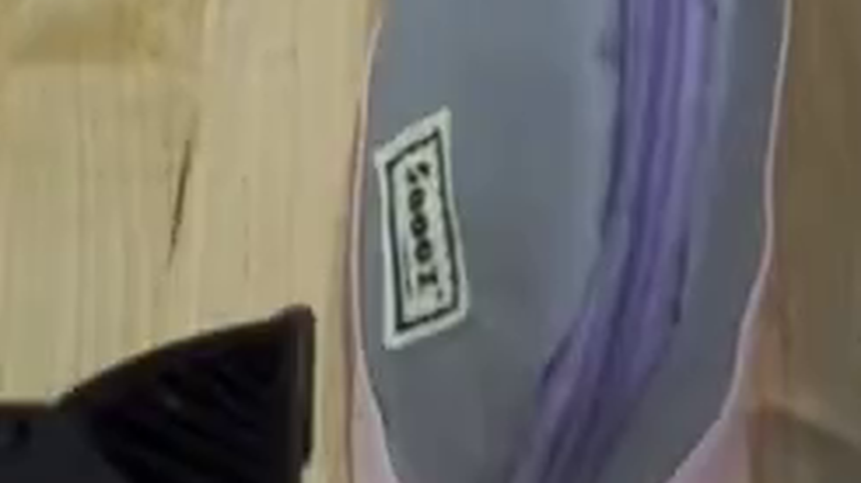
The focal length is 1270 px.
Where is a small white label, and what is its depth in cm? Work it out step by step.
Pixel: (421, 250)
Opposite edges: (417, 125), (426, 338)
Size in the image = √((426 − 417)² + (338 − 125)²) = 213 px
Real size ≈ 4.0 cm
Distance from the camera = focal length × real size / size in the image = 1270 × 4.0 / 213 = 23.8 cm
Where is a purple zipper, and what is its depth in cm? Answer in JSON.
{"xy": [610, 355], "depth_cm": 18.8}
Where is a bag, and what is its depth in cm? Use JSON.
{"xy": [579, 57], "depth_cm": 19.8}
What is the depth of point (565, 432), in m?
0.197
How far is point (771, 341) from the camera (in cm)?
27.6
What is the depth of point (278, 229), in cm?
28.9
